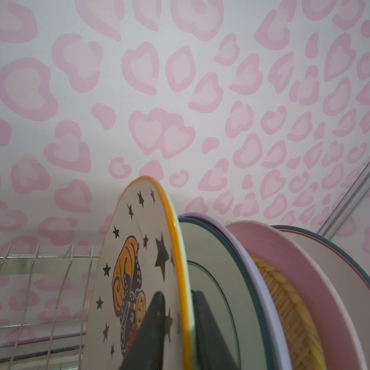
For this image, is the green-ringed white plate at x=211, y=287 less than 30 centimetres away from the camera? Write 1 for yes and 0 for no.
1
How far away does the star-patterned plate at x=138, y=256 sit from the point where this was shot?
I'd estimate 13.1 centimetres.
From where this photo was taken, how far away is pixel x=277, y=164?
48.7 centimetres.
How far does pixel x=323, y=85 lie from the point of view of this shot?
About 43.0 centimetres.
